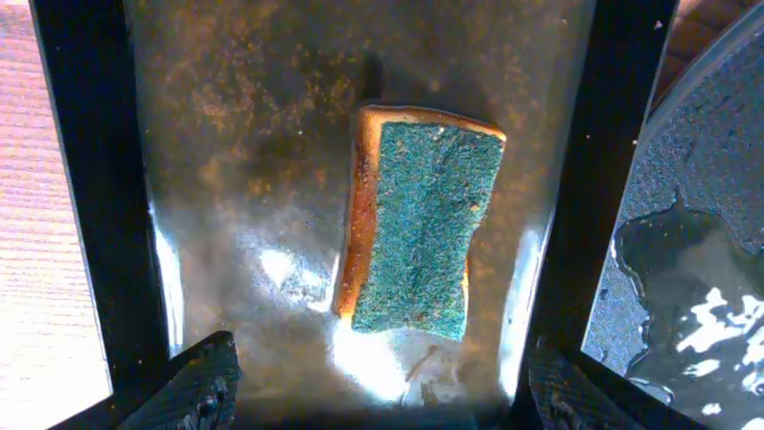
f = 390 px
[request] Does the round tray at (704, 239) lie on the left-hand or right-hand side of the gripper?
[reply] Right.
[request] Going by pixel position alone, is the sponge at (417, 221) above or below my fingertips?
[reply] Above.
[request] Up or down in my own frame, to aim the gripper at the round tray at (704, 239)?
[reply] Down.
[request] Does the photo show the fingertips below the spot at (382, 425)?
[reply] No.
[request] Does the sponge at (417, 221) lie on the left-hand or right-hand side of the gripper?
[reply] Right.
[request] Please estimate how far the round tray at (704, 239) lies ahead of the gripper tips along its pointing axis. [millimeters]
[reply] 102 mm.
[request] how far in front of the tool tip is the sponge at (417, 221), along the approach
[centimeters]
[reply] 6.0 cm.
